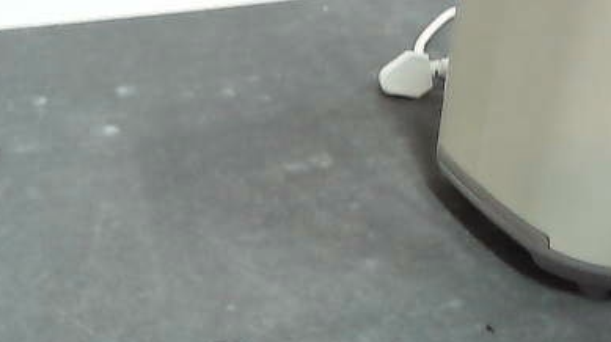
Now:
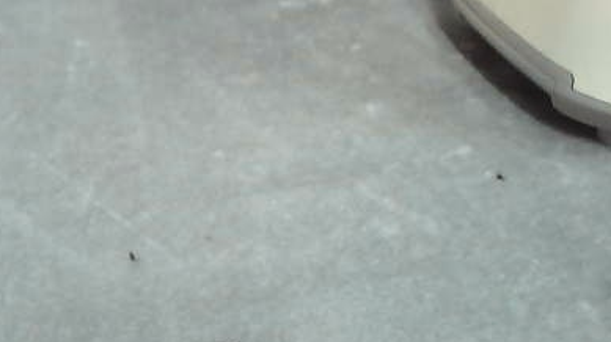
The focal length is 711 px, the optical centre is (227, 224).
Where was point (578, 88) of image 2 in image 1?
[554, 247]
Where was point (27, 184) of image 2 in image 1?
[56, 338]
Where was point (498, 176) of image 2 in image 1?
[488, 328]
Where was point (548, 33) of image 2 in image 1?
[523, 199]
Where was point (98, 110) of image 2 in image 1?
[121, 268]
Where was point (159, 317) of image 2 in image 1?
out of view
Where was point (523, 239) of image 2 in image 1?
out of view
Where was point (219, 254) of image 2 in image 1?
out of view
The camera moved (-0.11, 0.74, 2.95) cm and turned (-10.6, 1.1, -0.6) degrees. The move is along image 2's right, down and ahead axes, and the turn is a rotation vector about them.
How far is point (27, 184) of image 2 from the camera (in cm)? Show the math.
Match in image 1: (56, 338)
Lens distortion: small
Without the rotation = (56, 338) rotated by (10.6, -1.1, 0.6) degrees = (43, 204)
Shift in y = 204 − 184 = 20 px
Pixels from centre = 204 − 224 = -20 px
Depth = (focal length × move down − pixels from centre × move ahead) ÷ shift = (711 × 0.74 − (-20) × 2.95) ÷ 20 = (526.14 − (-59)) ÷ 20 = 585.14 ÷ 20 = 29.3 cm
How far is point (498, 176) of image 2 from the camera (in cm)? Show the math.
Match in image 1: (488, 328)
Lens distortion: small
Without the rotation = (488, 328) rotated by (10.6, -1.1, 0.6) degrees = (470, 198)
Shift in x = 470 − 498 = -28 px
Pixels from centre = 470 − 227 = 243 px
Depth = (focal length × move right − pixels from centre × move ahead) ÷ shift = (711 × (-0.11) − 243 × 2.95) ÷ (-28) = (-78.21 − 716.85) ÷ (-28) = -795.06 ÷ (-28) = 28.4 cm
